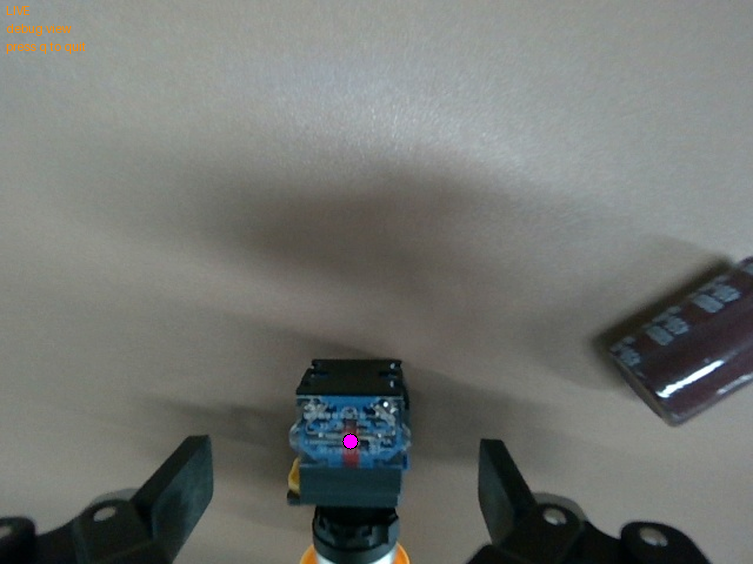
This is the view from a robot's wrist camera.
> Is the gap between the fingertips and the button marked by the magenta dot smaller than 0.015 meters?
No
